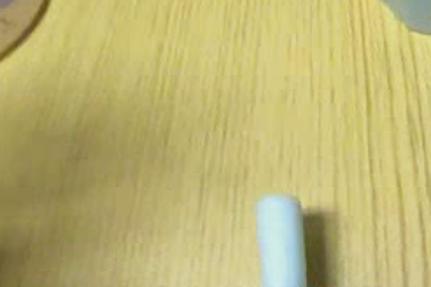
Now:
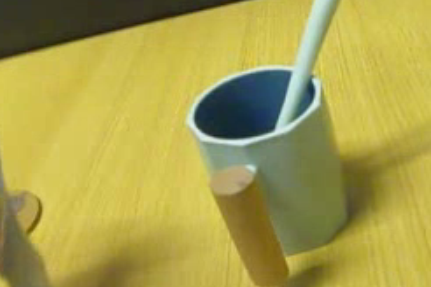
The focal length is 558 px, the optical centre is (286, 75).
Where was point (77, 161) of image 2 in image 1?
out of view
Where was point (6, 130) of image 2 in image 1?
out of view
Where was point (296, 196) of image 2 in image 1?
out of view
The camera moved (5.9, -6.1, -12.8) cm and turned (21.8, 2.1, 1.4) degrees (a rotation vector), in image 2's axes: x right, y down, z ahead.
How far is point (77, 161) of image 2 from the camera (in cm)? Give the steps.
Same point in image 1: out of view, so can't triangulate
Depth ≈ 46.2 cm
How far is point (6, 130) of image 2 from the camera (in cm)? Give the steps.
Same point in image 1: out of view, so can't triangulate
Depth ≈ 54.7 cm
